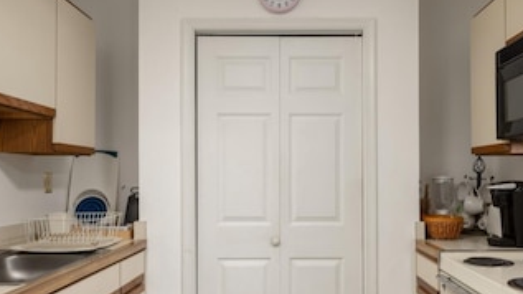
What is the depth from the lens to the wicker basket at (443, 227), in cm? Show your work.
Opposite edges: (424, 226), (463, 227)
Real span parallel to the image plane ≈ 20.7 cm
Apparent span = sqrt((463 - 424)^2 + (227 - 226)^2) = 39 px
Focal length ≈ 460 px
Depth = focal length * real span / apparent span = 460 * 20.7 / 39 = 244.2 cm
